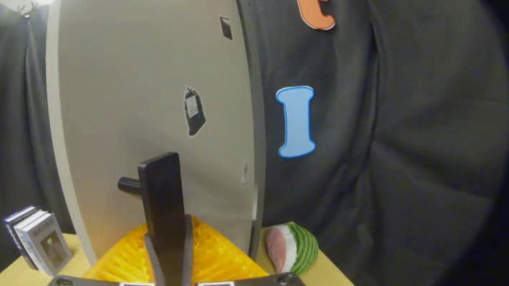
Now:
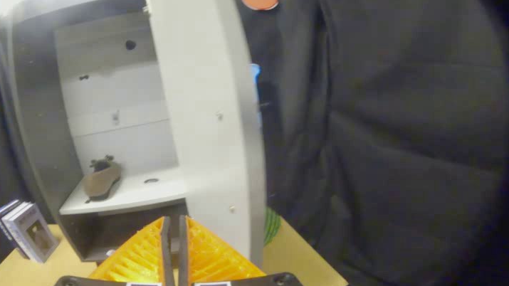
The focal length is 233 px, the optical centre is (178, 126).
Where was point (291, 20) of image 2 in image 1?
[347, 43]
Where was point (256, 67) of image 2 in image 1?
[309, 90]
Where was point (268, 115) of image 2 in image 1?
[317, 140]
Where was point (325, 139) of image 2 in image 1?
[364, 168]
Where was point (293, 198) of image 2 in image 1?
[323, 224]
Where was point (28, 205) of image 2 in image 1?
[45, 215]
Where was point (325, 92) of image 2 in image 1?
[371, 120]
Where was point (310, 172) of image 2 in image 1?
[344, 201]
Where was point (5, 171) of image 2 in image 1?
[22, 173]
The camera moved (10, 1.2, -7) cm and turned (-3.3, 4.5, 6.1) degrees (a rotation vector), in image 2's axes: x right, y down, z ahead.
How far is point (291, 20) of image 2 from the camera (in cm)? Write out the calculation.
Match in image 1: (347, 43)
Lens distortion: too large to triangulate
Depth by eye ~ 77.5 cm
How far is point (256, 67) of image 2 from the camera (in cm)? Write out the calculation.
Match in image 1: (309, 90)
Lens distortion: too large to triangulate
Depth by eye ~ 84.1 cm
